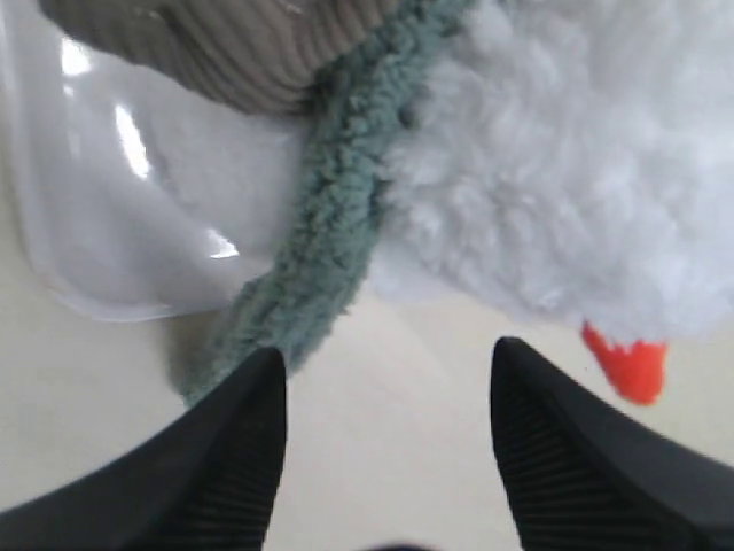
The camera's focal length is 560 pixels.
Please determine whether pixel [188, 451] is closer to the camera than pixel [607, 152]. Yes
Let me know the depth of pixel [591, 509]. 0.070 m
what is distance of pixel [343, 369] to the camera 0.293 m
